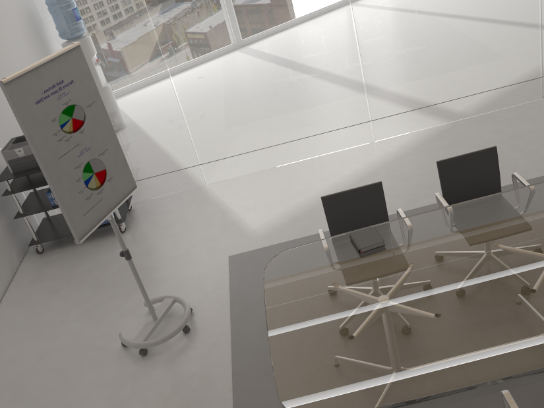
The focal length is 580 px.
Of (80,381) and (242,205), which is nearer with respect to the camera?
(80,381)

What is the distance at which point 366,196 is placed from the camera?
3898 mm

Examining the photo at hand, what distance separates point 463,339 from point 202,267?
9.15 feet

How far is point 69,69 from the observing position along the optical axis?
141 inches

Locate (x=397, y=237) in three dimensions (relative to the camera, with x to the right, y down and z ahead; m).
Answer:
(0.74, 0.20, 3.42)

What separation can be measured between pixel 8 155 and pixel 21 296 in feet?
4.27

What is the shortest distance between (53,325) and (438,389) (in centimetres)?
343

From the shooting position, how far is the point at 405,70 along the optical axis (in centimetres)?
594

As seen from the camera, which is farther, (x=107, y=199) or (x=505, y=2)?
(x=505, y=2)

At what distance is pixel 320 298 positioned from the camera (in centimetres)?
312

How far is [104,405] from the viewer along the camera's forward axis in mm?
3871

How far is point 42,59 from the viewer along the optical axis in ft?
11.2

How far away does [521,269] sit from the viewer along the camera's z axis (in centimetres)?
292

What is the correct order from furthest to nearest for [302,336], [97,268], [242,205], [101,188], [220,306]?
[242,205] > [97,268] > [220,306] > [101,188] > [302,336]

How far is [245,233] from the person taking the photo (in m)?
5.31

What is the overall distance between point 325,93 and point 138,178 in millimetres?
2164

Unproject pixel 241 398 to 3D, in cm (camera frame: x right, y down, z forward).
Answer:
(-19, 119, 362)

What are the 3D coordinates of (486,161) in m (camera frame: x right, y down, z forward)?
(1.46, -0.29, 3.93)

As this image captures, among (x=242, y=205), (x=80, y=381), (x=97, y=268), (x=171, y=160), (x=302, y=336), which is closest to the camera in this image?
(x=302, y=336)

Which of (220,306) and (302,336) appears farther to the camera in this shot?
(220,306)

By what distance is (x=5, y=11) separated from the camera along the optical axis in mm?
5388

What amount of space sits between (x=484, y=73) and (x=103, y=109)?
404cm

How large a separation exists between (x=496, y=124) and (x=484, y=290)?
3585 millimetres
